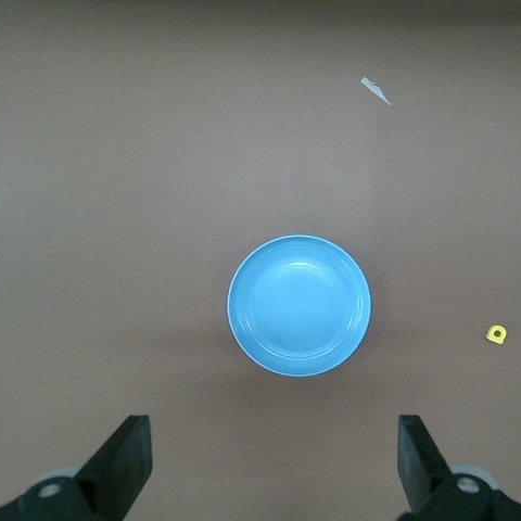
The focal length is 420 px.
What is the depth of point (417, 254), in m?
0.604
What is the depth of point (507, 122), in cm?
59.5
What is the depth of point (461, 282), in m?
0.608
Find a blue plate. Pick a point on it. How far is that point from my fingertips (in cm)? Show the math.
Where the fingertips would meet: at (275, 424), depth ≈ 16.4 cm
Blue plate: at (300, 297), depth ≈ 59.7 cm
Forward = object depth − fingertip depth = 59.7 − 16.4 = 43.3 cm
Right of the fingertips ≈ 0.8 cm
Down from the fingertips ≈ -1.6 cm
Total distance = √(forward² + right² + down²) = √(43.3² + 0.8² + (-1.6)²) = 43.3 cm
